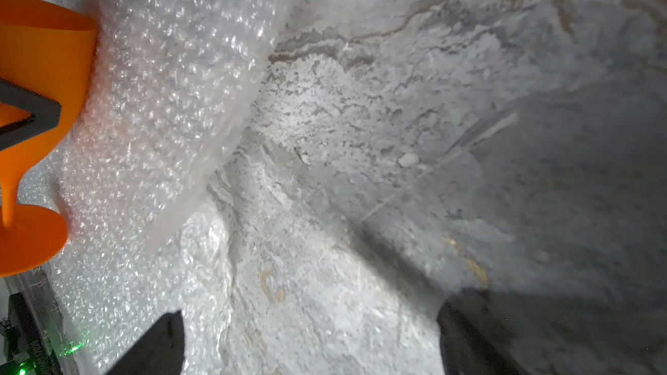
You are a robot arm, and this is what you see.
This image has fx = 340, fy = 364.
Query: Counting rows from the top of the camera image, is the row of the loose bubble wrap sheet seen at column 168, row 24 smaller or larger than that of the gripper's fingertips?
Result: smaller
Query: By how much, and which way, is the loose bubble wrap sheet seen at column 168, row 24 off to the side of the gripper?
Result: left: 7.6 cm
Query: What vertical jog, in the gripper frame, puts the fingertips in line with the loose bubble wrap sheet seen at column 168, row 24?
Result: up: 6.0 cm
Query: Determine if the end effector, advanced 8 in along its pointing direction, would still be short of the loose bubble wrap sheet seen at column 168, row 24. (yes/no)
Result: no
